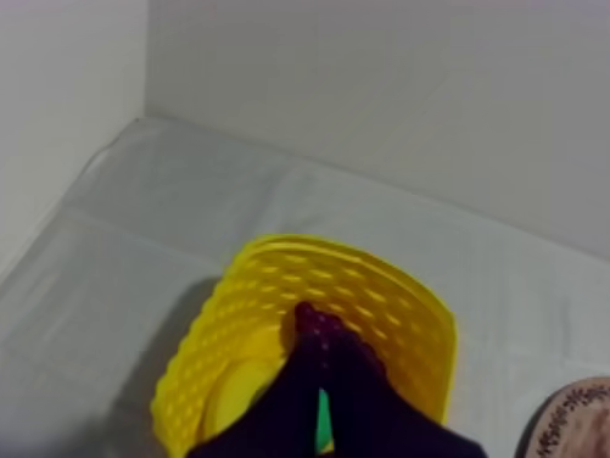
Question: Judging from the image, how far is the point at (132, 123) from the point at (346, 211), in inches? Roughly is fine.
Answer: 14 in.

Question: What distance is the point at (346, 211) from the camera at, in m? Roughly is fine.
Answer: 0.62 m.

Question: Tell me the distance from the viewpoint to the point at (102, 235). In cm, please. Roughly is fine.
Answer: 52 cm.

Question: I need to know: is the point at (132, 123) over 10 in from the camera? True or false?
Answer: True.

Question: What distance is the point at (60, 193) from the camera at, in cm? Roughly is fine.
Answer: 55 cm.

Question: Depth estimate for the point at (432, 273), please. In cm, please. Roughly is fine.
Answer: 57 cm.

